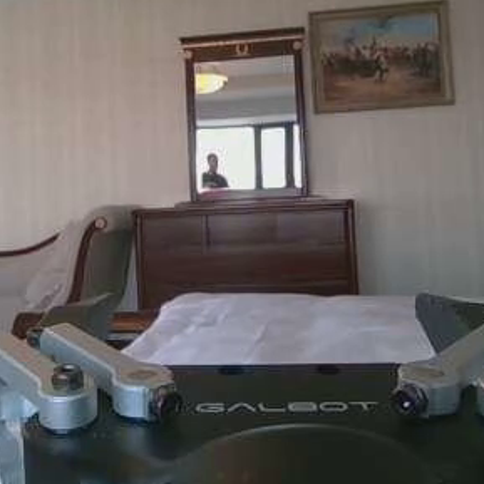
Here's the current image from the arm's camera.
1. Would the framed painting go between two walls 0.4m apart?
no
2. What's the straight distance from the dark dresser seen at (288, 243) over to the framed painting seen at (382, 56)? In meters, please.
1.24m
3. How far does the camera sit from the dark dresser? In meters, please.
3.32m
